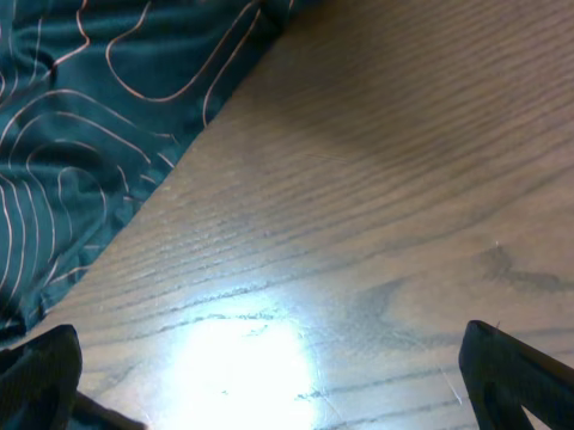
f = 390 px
the depth at the point at (337,171) (centimeters)? Number only.
20.9

Tell me the distance from the camera to the point at (373,38). Give it in centimeters. Number only.
20.3

What's the depth to the point at (85,247) (centimeters)? Number only.
21.5

Please report the distance between the lens and the point at (417,278). Give it in centimeters. Number only.
21.4

Estimate the true distance between the point at (468,120) and the point at (85,247). Give it in centimeters. Number only.
22.0

Is distance camera to the point at (468,120) smaller than 49 centimetres? True or false?
True.

What distance separates the point at (475,133) from the camera (centimeters)? Number only.
20.7

